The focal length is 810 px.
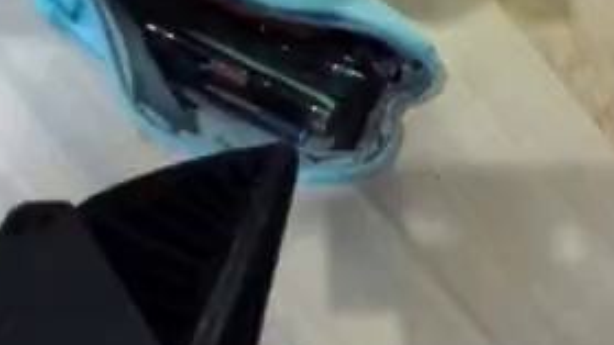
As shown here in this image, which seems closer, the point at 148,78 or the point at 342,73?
the point at 148,78

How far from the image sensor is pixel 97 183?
500mm

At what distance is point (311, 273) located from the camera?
1.617ft

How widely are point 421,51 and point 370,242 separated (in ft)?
0.446

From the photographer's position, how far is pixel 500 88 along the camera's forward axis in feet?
1.563

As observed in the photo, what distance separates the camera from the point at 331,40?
45.1 cm

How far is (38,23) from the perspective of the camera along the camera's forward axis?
19.56 inches

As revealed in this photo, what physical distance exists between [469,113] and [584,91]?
0.072m

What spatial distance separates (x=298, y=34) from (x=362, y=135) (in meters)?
0.066

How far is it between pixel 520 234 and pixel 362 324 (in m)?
0.109

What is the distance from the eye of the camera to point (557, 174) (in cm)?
47.6

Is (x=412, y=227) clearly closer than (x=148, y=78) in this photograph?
No

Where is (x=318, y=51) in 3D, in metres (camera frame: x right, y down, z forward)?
(0.006, -0.068, 0.455)

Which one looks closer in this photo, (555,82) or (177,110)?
(177,110)

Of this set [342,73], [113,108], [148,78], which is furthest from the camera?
[113,108]

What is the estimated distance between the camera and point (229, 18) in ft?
1.485

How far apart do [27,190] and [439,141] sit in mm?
237

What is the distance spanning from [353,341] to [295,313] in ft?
0.124

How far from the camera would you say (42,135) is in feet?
1.643

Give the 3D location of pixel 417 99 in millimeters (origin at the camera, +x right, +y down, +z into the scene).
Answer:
(65, -43, 478)

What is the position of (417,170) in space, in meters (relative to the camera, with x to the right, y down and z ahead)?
(0.066, -0.001, 0.484)

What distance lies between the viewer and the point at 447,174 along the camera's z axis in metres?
0.482

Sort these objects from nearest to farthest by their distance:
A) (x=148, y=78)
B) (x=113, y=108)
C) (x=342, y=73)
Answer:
(x=148, y=78) < (x=342, y=73) < (x=113, y=108)
